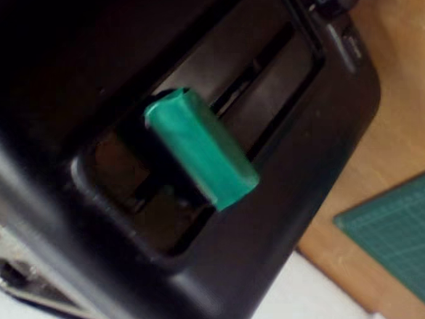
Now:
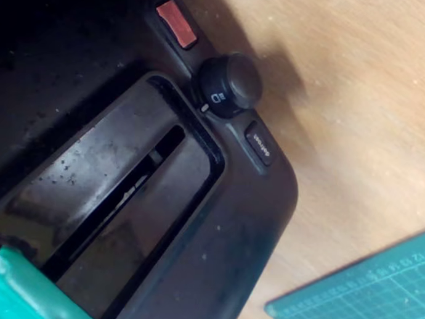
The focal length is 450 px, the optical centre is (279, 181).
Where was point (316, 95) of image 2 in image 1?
[406, 2]
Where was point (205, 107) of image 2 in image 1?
[312, 7]
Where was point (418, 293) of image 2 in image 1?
out of view
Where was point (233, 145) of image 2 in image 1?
[332, 44]
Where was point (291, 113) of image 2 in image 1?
[380, 22]
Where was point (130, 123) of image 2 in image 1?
[254, 14]
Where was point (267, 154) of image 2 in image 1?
[358, 56]
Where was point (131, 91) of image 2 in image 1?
out of view
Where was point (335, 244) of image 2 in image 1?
[407, 155]
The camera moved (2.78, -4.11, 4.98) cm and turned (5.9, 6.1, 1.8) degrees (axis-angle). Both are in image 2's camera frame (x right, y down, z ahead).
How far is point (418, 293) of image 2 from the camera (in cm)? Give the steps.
Same point in image 1: out of view, so can't triangulate
Depth ≈ 41.2 cm
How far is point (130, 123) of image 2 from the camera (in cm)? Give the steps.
Same point in image 1: (254, 14)
Lens distortion: small
With the camera's turn undone = (254, 14) rotated by (-5.9, -6.1, -1.8) degrees = (203, 65)
Disparity in x = 203 - 130 = 73 px
Pixels from centre = 203 - 279 = -76 px
Depth = (focal length · move right - pixels from centre · move ahead) / disparity = (450 · 2.78 - (-76) · 4.98) / 73 = (1251 - (-378.48)) / 73 = 1629.48 / 73 = 22.3 cm
